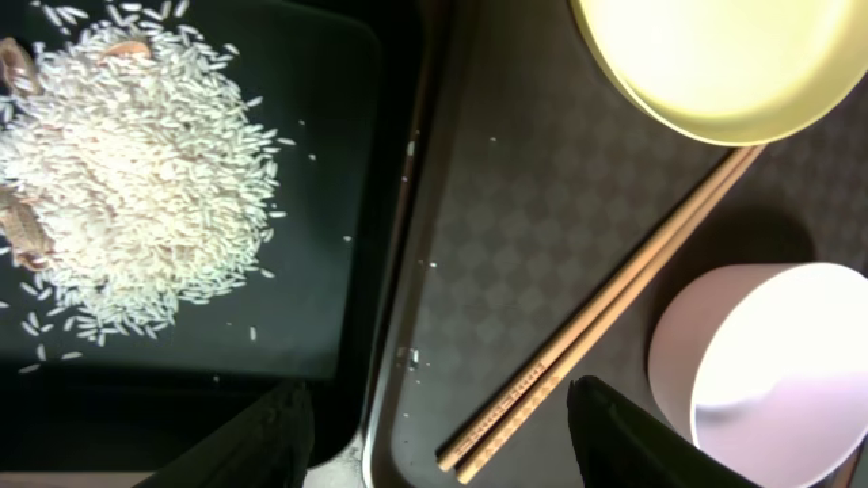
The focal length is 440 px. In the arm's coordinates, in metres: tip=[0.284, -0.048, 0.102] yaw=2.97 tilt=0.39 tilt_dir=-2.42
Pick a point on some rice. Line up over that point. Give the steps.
Rice: at (136, 176)
Spot straight below the gripper: (380, 294)
Offset right in the image ≈ -0.091 m
Offset up in the image ≈ 0.047 m
Image right, in the arm's axes = (cos(yaw), sin(yaw)) = (cos(2.97), sin(2.97)) = (-0.985, 0.171)
Image up, in the arm's axes = (-sin(yaw), cos(yaw)) = (-0.171, -0.985)
Move = offset right * image right + offset up * image up = -0.091 * (-0.985, 0.171) + 0.047 * (-0.171, -0.985) = (0.082, -0.062) m
Target = tip + move = (0.284, -0.048) + (0.082, -0.062) = (0.366, -0.110) m
Length of the move = sqrt(0.082^2 + (-0.062)^2) = 0.103 m
Lined up before the move (within 0.02 m)? 0.103 >= 0.02, so no
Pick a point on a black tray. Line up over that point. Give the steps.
Black tray: at (332, 161)
Spot straight below the gripper: (380, 294)
Offset right in the image ≈ -0.017 m
Offset up in the image ≈ 0.054 m
Image right, in the arm's axes = (cos(yaw), sin(yaw)) = (cos(2.97), sin(2.97)) = (-0.985, 0.171)
Image up, in the arm's axes = (-sin(yaw), cos(yaw)) = (-0.171, -0.985)
Move = offset right * image right + offset up * image up = -0.017 * (-0.985, 0.171) + 0.054 * (-0.171, -0.985) = (0.008, -0.056) m
Target = tip + move = (0.284, -0.048) + (0.008, -0.056) = (0.292, -0.104) m
Length of the move = sqrt(0.008^2 + (-0.056)^2) = 0.057 m
Lined up before the move (within 0.02 m)? 0.057 >= 0.02, so no
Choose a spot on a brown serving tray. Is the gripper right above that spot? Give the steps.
Brown serving tray: at (528, 176)
Spot straight below the gripper: (380, 294)
Offset right in the image ≈ 0.073 m
Offset up in the image ≈ 0.049 m
Image right, in the arm's axes = (cos(yaw), sin(yaw)) = (cos(2.97), sin(2.97)) = (-0.985, 0.171)
Image up, in the arm's axes = (-sin(yaw), cos(yaw)) = (-0.171, -0.985)
Move = offset right * image right + offset up * image up = 0.073 * (-0.985, 0.171) + 0.049 * (-0.171, -0.985) = (-0.080, -0.036) m
Target = tip + move = (0.284, -0.048) + (-0.080, -0.036) = (0.204, -0.084) m
Length of the move = sqrt((-0.080)^2 + (-0.036)^2) = 0.088 m
Lined up (within 0.02 m)? 0.088 >= 0.02, so no
